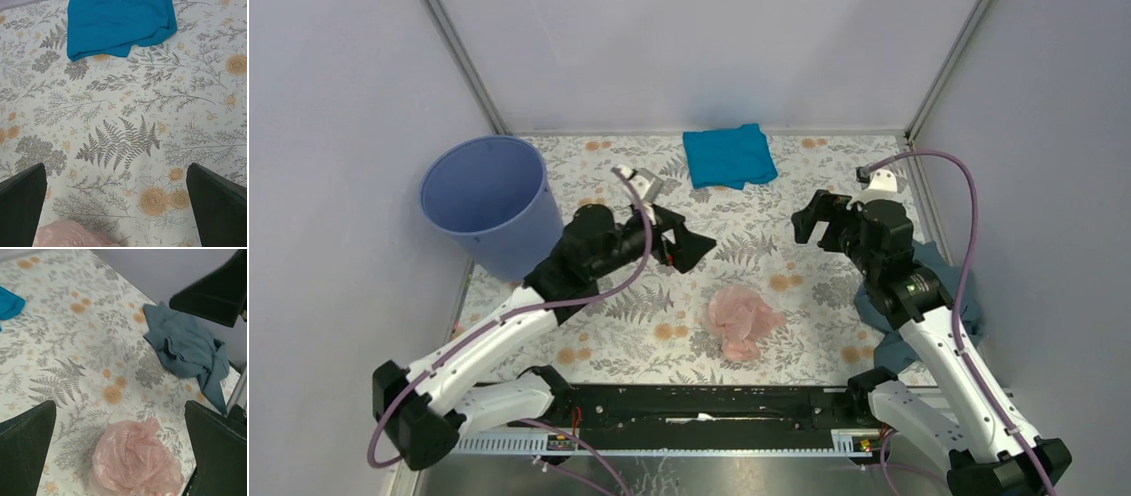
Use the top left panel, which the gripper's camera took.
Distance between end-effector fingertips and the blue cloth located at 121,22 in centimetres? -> about 42.9 cm
